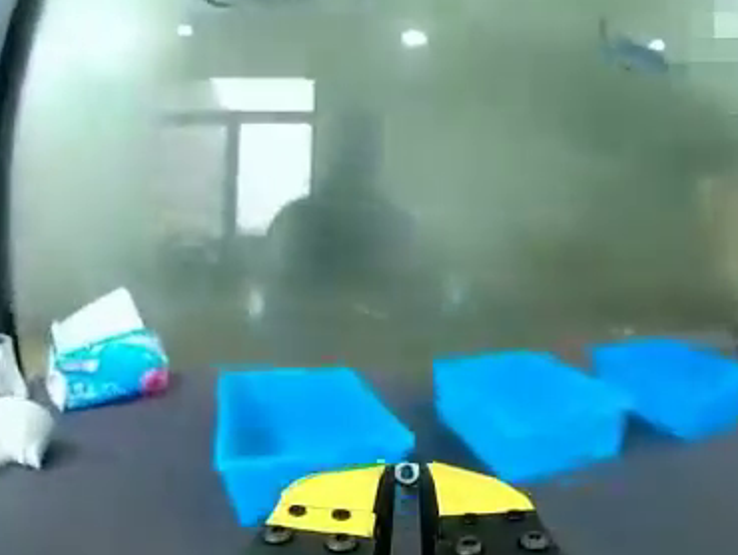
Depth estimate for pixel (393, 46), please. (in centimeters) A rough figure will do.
I'd estimate 50cm.
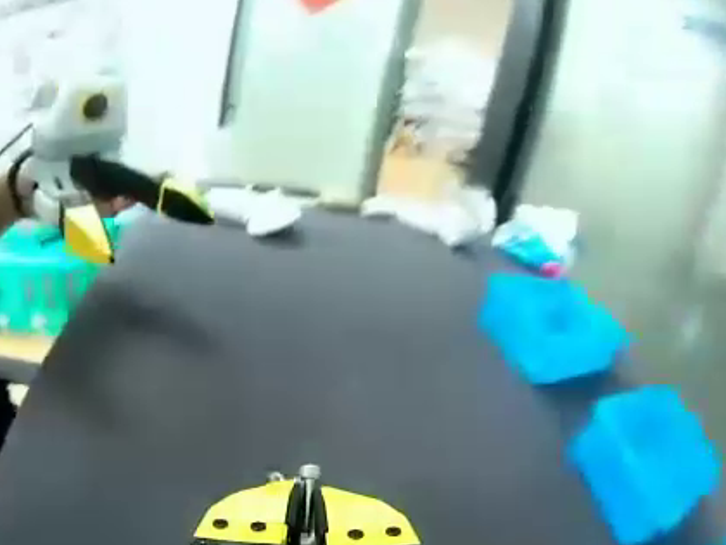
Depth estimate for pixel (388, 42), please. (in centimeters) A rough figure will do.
I'd estimate 142cm.
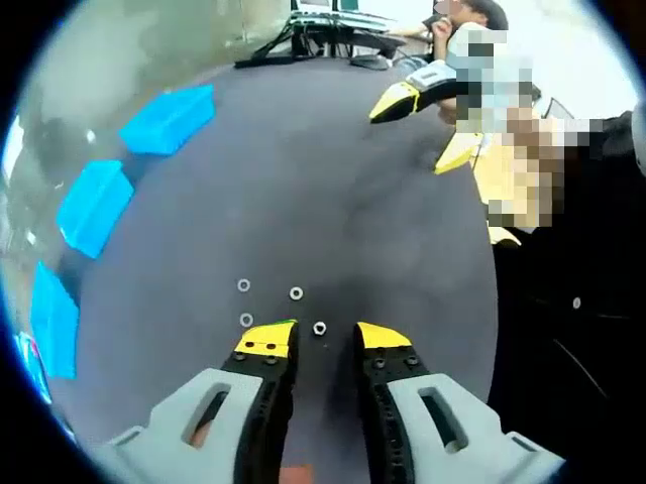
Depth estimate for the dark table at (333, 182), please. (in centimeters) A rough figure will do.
I'd estimate 20cm.
